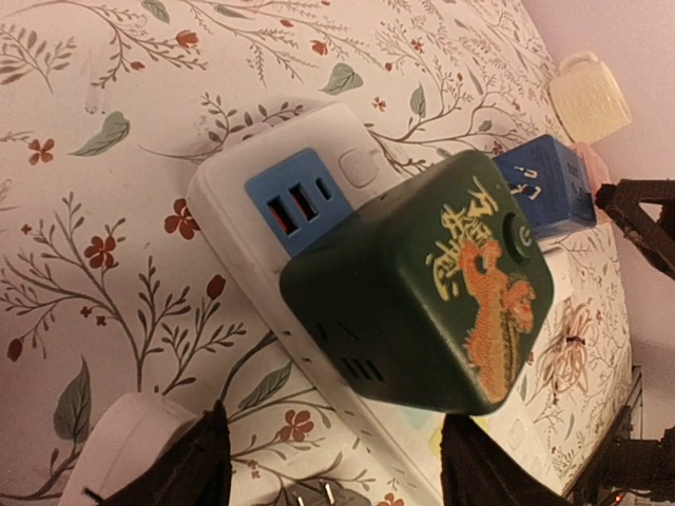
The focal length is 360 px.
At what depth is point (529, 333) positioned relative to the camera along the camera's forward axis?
85mm

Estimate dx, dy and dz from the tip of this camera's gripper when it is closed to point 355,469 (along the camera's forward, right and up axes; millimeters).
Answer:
(52, 10, -51)

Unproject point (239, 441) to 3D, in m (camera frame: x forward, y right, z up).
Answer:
(0.124, -0.037, -0.076)

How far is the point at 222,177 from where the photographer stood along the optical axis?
0.369 ft

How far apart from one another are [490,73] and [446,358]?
0.32 metres

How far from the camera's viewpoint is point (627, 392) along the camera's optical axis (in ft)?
1.20

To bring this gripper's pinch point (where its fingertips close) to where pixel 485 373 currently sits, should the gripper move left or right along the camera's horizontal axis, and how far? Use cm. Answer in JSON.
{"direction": "right", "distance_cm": 3.4}

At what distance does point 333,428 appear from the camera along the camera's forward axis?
14.6 cm

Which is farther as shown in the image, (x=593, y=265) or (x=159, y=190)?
(x=593, y=265)

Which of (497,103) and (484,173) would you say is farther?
(497,103)

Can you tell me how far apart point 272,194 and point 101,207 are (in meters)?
0.07

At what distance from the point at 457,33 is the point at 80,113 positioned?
31.4cm

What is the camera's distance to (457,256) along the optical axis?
76 mm

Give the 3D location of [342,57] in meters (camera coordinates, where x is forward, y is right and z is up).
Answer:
(0.196, 0.004, 0.115)

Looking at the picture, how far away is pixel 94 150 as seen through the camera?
0.385 ft

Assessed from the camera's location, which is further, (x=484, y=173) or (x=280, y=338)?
(x=280, y=338)

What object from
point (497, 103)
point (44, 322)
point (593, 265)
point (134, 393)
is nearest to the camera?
point (134, 393)

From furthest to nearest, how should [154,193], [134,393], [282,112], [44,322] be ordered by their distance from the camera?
[282,112], [154,193], [44,322], [134,393]

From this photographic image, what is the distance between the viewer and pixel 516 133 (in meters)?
0.29

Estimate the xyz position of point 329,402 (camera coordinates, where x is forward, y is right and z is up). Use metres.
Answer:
(0.142, -0.002, -0.065)

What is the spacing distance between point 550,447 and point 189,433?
296mm

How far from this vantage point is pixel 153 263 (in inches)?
4.84

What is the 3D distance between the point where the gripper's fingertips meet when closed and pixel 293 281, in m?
0.04

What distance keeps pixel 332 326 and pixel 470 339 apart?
39 millimetres

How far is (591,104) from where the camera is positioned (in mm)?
333

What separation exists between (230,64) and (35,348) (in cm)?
15.0

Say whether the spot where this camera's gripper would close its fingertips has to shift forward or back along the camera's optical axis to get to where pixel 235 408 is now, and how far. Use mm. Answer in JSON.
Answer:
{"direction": "forward", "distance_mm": 33}
